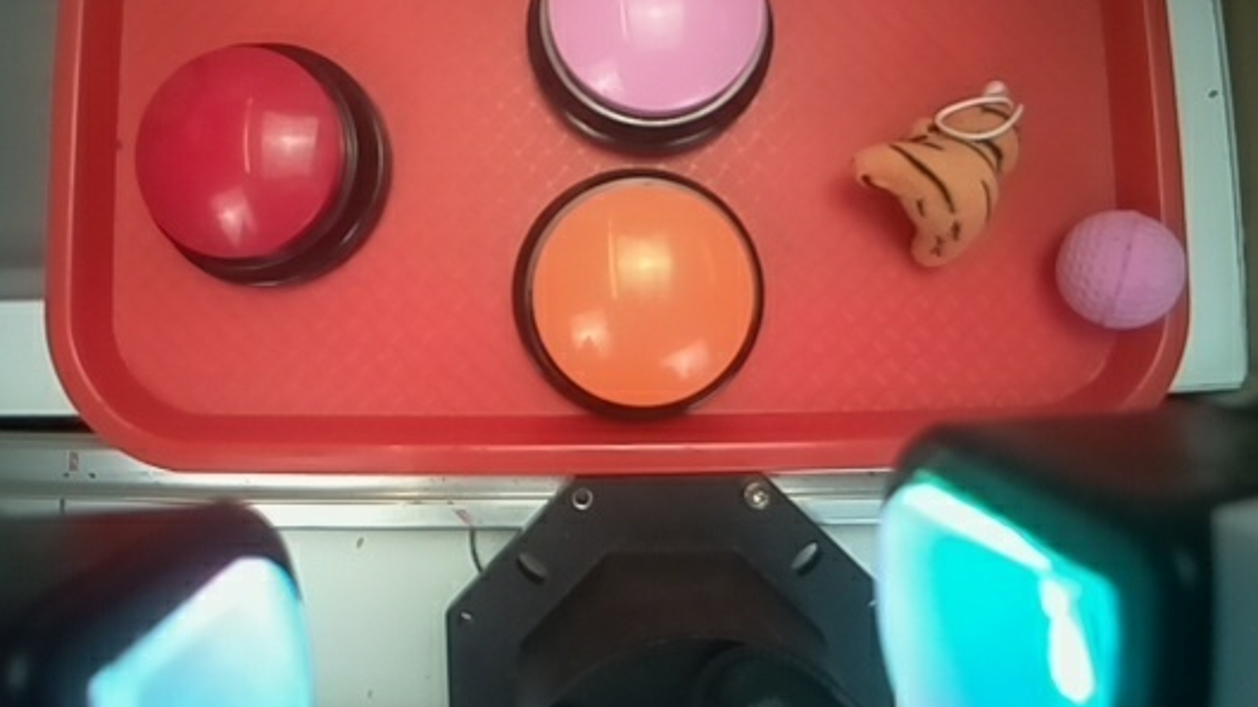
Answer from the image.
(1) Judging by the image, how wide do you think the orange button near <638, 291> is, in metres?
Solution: 0.080 metres, roughly.
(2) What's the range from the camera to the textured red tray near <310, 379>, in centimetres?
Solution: Somewhere near 28.0 centimetres.
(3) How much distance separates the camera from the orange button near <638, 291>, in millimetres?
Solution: Close to 249 millimetres.
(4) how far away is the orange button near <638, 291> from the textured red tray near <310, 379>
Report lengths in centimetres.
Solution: Close to 12.5 centimetres.
